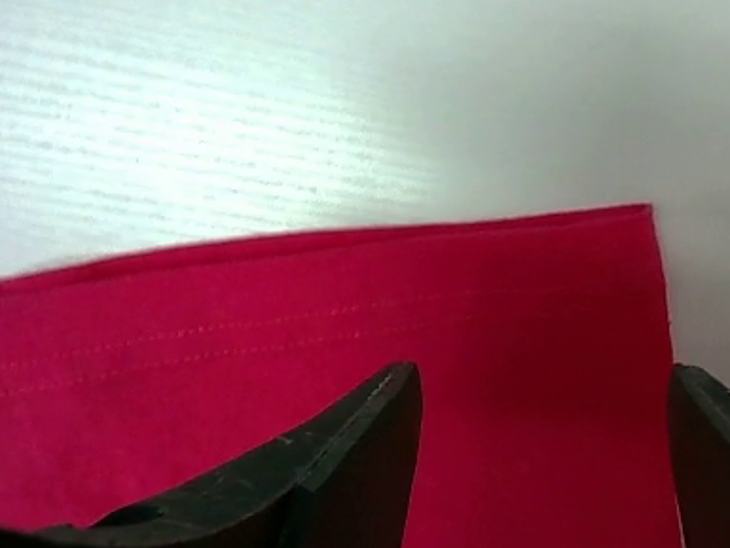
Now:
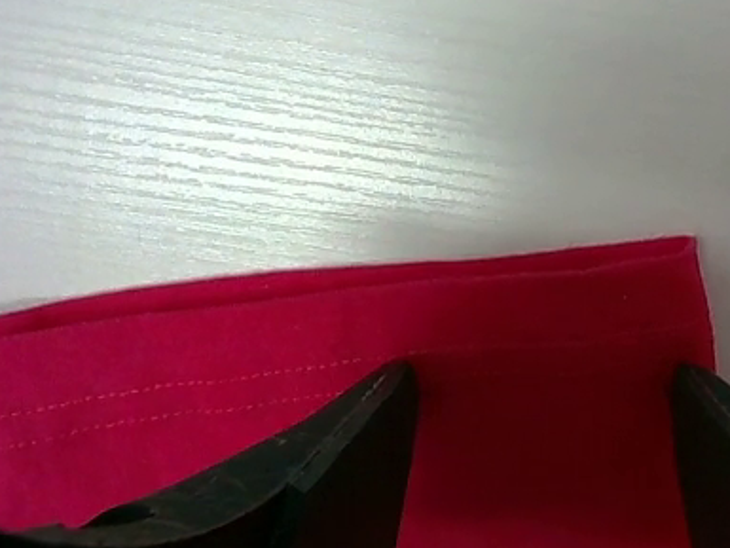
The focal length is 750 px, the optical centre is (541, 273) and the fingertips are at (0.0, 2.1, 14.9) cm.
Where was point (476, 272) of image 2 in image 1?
[471, 230]
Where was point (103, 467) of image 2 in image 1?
[150, 401]
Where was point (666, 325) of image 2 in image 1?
[629, 277]
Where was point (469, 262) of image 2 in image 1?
[466, 224]
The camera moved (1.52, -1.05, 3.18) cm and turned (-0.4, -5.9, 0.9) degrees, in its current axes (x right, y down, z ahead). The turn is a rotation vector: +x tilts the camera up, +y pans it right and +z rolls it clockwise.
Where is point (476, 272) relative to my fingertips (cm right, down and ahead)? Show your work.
Same point in image 1: (471, 230)
Lens distortion: small
With the camera's turn undone = (471, 230) rotated by (0.4, 5.9, -0.9) degrees = (548, 225)
Disparity in x = 548 − 476 = 72 px
Pixels from centre = 548 − 541 = 7 px
Depth = (focal length × move right − pixels from centre × move ahead) / disparity = (750 × 1.52 − 7 × 3.18) / 72 = (1140 − 22.26) / 72 = 1117.74 / 72 = 15.5 cm
Right of the camera = (x − centre x) × depth / focal length = (476 − 541) × 15.5 / 750 = -1.3 cm
Down from the camera = (y − centre y) × depth / focal length = (272 − 273) × 15.5 / 750 = 0.0 cm
From the fingertips = (right, down, depth) − fingertips = (-1.3, 0.0, 15.5) − (0.0, 2.1, 14.9) = (-1.3, -2.1, 0.6) cm
Is that point where the fingertips would close? no
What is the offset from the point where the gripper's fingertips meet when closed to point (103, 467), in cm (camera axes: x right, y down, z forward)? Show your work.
Same point in image 1: (150, 401)
Lens distortion: small
With the camera's turn undone = (150, 401) rotated by (0.4, 5.9, -0.9) degrees = (246, 395)
Disparity in x = 246 − 103 = 143 px
Pixels from centre = 246 − 541 = -295 px
Depth = (focal length × move right − pixels from centre × move ahead) / disparity = (750 × 1.52 − (-295) × 3.18) / 143 = (1140 − (-938.1)) / 143 = 2078.1 / 143 = 14.5 cm
Right of the camera = (x − centre x) × depth / focal length = (103 − 541) × 14.5 / 750 = -8.5 cm
Down from the camera = (y − centre y) × depth / focal length = (467 − 273) × 14.5 / 750 = 3.8 cm
From the fingertips = (right, down, depth) − fingertips = (-8.5, 3.8, 14.5) − (0.0, 2.1, 14.9) = (-8.5, 1.7, -0.4) cm
Is that point where the fingertips would close? no
